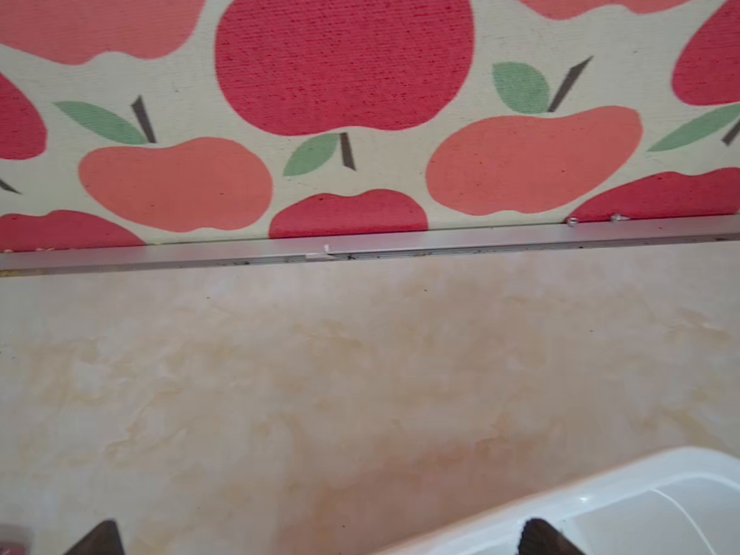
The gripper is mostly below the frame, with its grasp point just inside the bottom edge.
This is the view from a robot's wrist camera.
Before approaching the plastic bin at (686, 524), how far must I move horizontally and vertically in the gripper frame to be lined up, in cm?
right by 20.5 cm and down by 11.9 cm
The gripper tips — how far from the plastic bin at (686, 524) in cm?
around 25.3 cm
